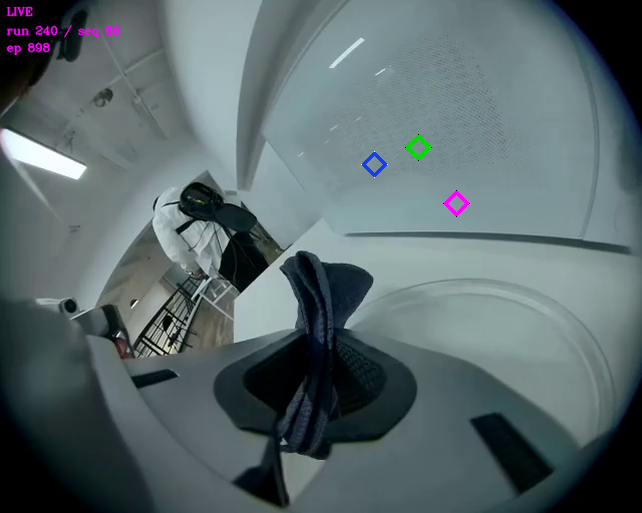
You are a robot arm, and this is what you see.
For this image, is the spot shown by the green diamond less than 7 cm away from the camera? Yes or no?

No

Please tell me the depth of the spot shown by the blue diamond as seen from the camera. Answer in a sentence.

The spot shown by the blue diamond has a depth from the camera of 14.6 cm.

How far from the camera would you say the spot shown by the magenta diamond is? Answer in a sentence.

The image puts the spot shown by the magenta diamond at a depth of 11.2 cm.

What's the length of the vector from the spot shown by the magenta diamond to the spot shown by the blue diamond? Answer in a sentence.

Measured in 3D, the distance from the spot shown by the magenta diamond to the spot shown by the blue diamond is 9.3 cm.

